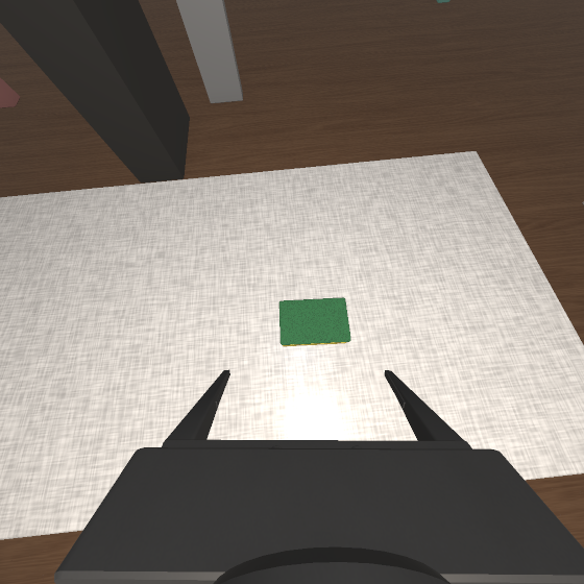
Which side of the fingers is the sponge on, and how far over?
Right: 1.8 cm
Which side would I find point x=150, y=205 on relative to my fingers, left or right?
Left
Please say if point x=244, y=398 is on the left or right of the tool.
Left
Measure the sideways offset of point x=215, y=202 from the jaws.
Left: 15.4 cm
Along the approach direction, how far is point x=150, y=205 past the fingertips?
29.3 cm
wrist view, fingers at point x=150, y=205, up or down?
Up
